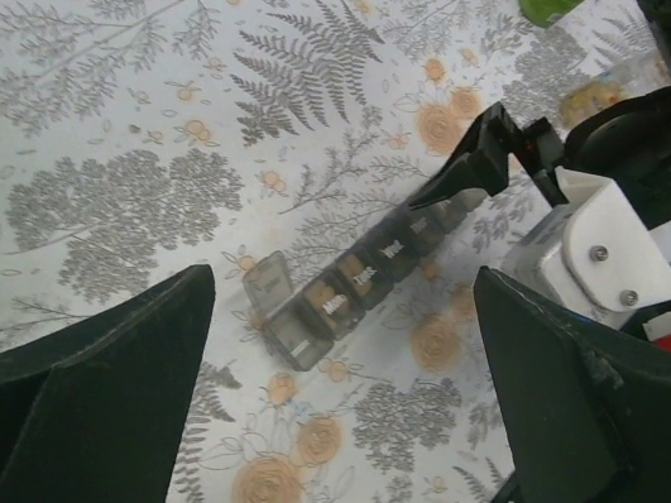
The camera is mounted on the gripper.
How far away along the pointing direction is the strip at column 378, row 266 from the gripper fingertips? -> Approximately 4.1 in
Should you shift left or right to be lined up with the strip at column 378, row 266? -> Right
